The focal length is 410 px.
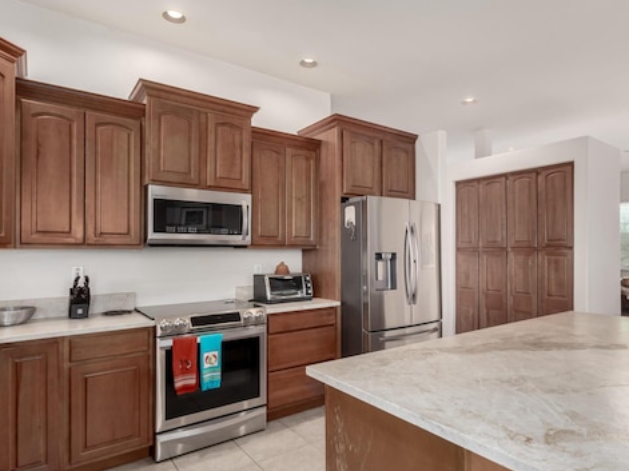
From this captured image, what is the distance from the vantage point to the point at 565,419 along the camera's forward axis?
94 centimetres

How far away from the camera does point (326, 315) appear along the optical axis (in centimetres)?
344

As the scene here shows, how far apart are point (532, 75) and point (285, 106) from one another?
91.1 inches

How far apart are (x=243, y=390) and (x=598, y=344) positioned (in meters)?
2.24

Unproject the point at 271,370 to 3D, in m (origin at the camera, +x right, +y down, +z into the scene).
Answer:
(-0.30, 1.00, 3.16)

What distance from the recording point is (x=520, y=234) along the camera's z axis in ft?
14.7

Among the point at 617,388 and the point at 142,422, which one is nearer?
the point at 617,388

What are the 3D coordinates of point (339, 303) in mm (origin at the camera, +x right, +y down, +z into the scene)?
(226, 572, 3516)

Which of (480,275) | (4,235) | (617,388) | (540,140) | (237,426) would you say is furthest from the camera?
(540,140)

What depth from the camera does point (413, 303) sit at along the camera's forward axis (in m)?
3.58

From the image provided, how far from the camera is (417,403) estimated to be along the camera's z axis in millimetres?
1077

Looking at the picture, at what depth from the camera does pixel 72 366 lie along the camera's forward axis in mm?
2463

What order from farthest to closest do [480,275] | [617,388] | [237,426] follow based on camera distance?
[480,275]
[237,426]
[617,388]

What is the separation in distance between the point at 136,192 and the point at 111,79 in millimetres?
915

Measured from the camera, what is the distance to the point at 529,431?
2.93ft

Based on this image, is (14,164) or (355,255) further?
(355,255)

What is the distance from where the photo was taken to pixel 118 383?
8.52 feet

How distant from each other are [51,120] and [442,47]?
2775mm

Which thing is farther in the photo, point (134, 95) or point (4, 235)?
point (134, 95)

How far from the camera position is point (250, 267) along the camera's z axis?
371 cm

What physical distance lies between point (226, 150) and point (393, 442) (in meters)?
2.55

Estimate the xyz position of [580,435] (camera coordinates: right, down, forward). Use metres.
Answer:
(0.57, 0.43, 0.86)

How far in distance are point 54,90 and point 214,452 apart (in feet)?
8.21
